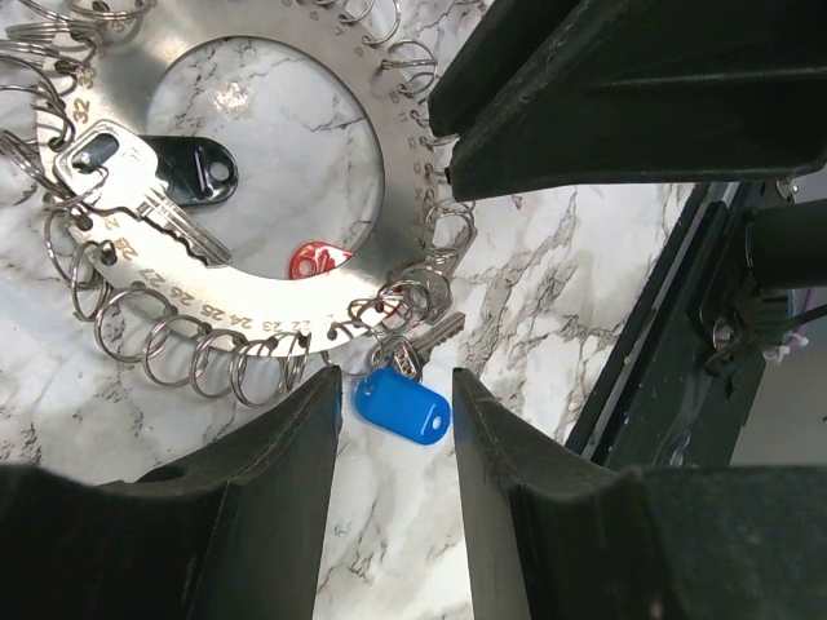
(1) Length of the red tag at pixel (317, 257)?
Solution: around 2.2 centimeters
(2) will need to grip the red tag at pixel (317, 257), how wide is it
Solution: around 1.2 centimeters
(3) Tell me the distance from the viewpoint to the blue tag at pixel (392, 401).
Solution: around 20.1 centimeters
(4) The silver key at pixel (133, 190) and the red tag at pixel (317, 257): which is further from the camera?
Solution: the red tag
